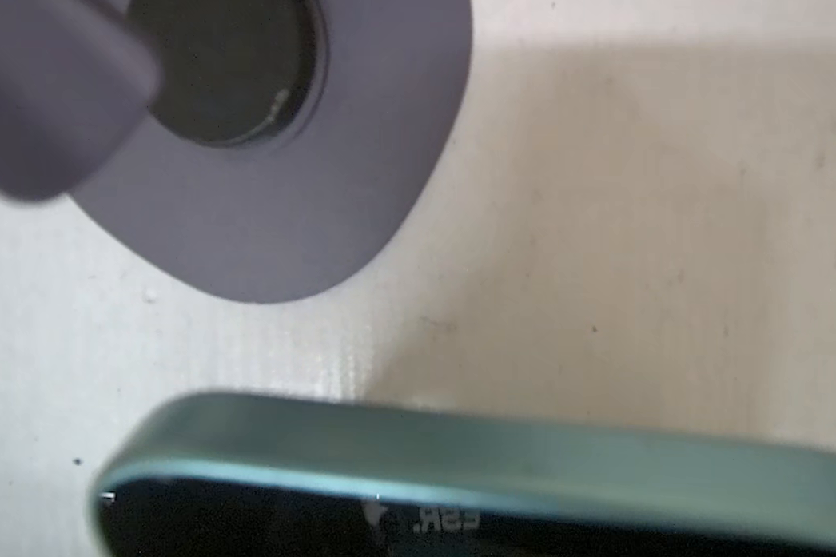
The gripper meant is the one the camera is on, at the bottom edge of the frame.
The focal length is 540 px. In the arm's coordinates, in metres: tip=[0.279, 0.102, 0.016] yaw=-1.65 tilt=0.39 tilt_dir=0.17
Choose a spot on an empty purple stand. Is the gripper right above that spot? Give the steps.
Empty purple stand: pixel (255, 181)
Spot straight below the gripper: (501, 508)
Gap right in the image ≈ -0.047 m
Gap up in the image ≈ 0.059 m
Image right, in the arm's axes = (cos(yaw), sin(yaw)) = (cos(-1.65), sin(-1.65)) = (-0.079, -0.997)
Image up, in the arm's axes = (-sin(yaw), cos(yaw)) = (0.997, -0.079)
Move = gap right × image right + gap up × image up = -0.047 × (-0.079, -0.997) + 0.059 × (0.997, -0.079) = (0.063, 0.042) m
Goal = tip + move = (0.279, 0.102) + (0.063, 0.042) = (0.342, 0.144) m
Distance to move = √(0.063² + 0.042²) = 0.076 m
Lined up (within 0.02 m)? 0.076 ≥ 0.02, so no
